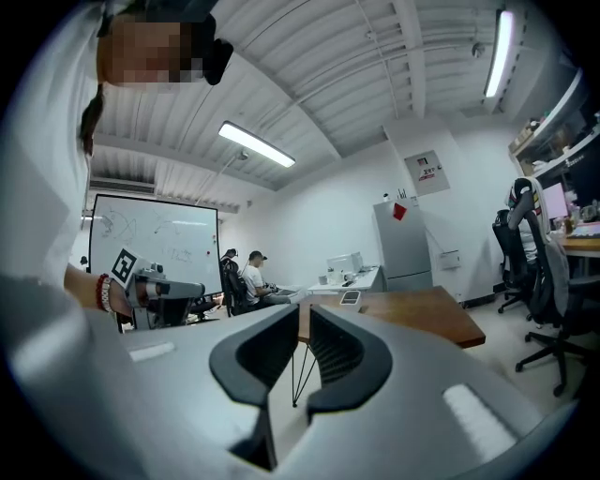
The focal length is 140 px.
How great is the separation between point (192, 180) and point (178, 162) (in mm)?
1001

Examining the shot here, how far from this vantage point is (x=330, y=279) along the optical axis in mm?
1374

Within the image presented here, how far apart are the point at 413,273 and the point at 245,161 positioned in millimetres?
3200

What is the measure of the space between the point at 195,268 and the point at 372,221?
2353 millimetres

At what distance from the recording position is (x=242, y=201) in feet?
13.976

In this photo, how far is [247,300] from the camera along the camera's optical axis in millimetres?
1903

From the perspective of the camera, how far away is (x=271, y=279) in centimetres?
338.0

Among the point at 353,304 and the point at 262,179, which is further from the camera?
the point at 262,179

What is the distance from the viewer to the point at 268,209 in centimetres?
363.3

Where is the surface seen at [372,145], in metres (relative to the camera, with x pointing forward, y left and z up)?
(2.115, -1.244, 1.616)

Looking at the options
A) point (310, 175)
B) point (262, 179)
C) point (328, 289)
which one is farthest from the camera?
point (262, 179)

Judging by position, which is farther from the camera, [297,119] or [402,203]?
[297,119]

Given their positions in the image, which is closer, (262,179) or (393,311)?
(393,311)

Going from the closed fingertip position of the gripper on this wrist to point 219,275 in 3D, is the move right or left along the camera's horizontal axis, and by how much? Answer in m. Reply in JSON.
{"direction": "left", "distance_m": 0.868}

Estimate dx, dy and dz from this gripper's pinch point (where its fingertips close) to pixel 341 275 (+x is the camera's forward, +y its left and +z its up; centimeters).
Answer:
(128.9, -40.7, -34.4)

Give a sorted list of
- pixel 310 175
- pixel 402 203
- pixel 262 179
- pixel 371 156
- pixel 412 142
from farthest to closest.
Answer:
1. pixel 262 179
2. pixel 310 175
3. pixel 371 156
4. pixel 412 142
5. pixel 402 203

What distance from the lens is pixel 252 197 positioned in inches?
162.80

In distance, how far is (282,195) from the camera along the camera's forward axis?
131.85 inches

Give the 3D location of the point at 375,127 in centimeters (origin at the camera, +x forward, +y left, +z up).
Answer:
(193.7, -126.1, 188.4)

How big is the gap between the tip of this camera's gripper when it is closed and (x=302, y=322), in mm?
711

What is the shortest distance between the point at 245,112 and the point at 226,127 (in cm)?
50.1

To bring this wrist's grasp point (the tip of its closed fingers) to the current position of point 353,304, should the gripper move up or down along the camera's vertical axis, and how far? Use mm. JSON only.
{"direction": "down", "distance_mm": 302}

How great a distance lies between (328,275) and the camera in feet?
4.522

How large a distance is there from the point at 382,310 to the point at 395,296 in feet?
0.700

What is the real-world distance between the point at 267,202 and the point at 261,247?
1222mm

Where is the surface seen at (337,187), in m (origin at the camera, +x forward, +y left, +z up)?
(2.490, -0.651, 0.914)

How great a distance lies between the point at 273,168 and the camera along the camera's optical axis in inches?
112.17
